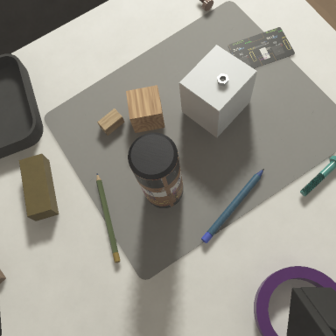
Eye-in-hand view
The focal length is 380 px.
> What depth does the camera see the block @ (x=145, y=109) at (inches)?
20.2 inches
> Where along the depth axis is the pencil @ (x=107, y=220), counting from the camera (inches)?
19.8 inches
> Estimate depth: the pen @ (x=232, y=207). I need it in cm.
49.3 centimetres
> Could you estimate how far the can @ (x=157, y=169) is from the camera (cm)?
38.6 centimetres
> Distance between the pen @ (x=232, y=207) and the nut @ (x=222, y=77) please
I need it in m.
0.165 metres
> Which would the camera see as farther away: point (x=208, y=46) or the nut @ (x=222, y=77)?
point (x=208, y=46)
